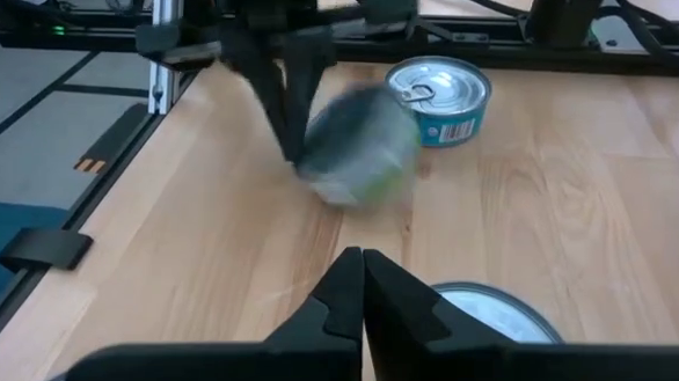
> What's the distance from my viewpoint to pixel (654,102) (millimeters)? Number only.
339
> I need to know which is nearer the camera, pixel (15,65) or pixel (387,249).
pixel (387,249)
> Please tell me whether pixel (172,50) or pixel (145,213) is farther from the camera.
pixel (145,213)
